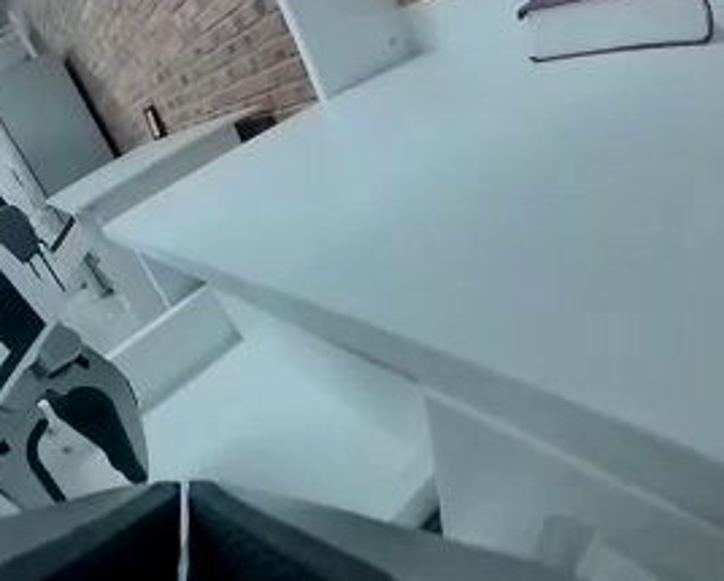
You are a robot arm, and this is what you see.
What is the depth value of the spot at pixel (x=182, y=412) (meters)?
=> 0.403
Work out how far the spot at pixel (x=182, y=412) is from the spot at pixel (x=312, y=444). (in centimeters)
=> 16.0
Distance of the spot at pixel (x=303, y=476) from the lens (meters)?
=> 0.316
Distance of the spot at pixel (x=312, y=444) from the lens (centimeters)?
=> 34.3
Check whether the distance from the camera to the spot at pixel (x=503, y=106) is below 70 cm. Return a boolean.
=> true
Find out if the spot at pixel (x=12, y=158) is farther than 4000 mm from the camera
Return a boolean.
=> false
